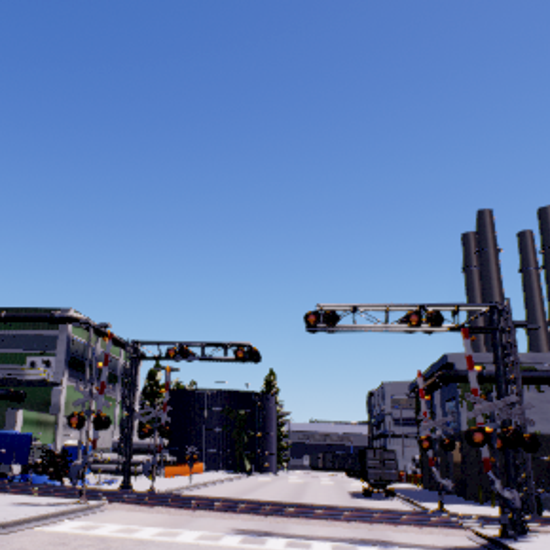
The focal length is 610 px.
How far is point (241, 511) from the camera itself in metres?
26.7

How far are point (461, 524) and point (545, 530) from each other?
10.2ft

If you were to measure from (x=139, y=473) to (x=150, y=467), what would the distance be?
23.6m

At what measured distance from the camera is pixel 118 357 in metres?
70.0

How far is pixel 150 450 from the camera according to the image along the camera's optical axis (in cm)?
6413

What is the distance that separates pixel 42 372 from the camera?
177 feet

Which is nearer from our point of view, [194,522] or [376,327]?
[194,522]

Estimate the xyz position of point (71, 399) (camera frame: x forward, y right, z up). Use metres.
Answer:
(55.80, -19.81, -11.97)

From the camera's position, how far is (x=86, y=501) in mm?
25337

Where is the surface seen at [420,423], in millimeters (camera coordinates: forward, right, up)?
(67561, 14421, -15703)

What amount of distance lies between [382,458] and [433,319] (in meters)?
24.6

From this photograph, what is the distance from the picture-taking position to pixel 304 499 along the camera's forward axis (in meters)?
41.4

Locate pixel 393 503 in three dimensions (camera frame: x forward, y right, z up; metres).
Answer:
(43.31, 7.50, -15.51)

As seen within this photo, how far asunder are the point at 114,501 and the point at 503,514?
52.1 ft

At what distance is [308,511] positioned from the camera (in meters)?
28.5

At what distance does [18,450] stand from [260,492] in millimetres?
19186

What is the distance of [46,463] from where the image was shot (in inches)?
1766

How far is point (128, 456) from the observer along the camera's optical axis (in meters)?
35.1

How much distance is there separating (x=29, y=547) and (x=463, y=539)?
53.7 ft
